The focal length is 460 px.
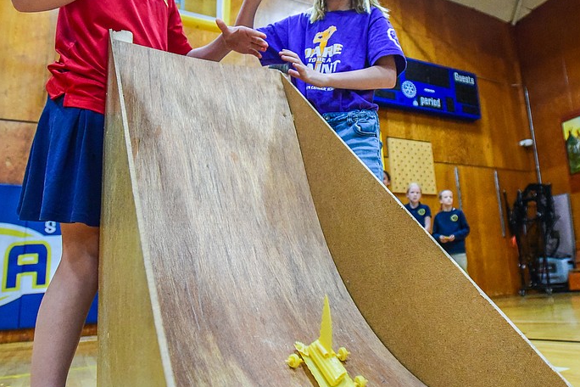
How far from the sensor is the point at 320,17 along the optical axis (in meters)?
1.16

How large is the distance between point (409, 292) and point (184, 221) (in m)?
0.34

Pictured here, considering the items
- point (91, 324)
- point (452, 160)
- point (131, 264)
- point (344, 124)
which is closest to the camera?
point (131, 264)

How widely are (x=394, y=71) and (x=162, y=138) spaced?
0.55 m

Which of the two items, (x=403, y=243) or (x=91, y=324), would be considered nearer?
(x=403, y=243)

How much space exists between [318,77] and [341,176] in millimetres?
291

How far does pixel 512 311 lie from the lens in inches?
124

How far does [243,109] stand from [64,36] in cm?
34

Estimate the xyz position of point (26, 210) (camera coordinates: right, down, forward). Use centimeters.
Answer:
(-45, 3, 90)

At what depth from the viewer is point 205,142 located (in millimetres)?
816

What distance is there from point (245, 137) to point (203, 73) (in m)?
0.16

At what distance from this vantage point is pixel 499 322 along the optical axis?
476 mm

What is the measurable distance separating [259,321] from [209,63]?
0.55 metres

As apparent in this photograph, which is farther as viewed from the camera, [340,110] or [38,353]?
[340,110]

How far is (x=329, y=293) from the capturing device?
713 mm

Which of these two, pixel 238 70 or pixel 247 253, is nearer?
pixel 247 253

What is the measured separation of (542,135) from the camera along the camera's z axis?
5555 mm

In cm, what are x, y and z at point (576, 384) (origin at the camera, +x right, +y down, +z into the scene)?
(65, 43, 95)

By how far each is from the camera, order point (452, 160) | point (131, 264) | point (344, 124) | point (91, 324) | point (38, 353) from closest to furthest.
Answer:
point (131, 264) < point (38, 353) < point (344, 124) < point (91, 324) < point (452, 160)

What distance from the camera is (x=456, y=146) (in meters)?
5.17

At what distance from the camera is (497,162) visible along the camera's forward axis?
540cm

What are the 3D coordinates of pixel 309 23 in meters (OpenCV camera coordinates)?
(0.06, -0.44, 1.18)

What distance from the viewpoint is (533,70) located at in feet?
18.8
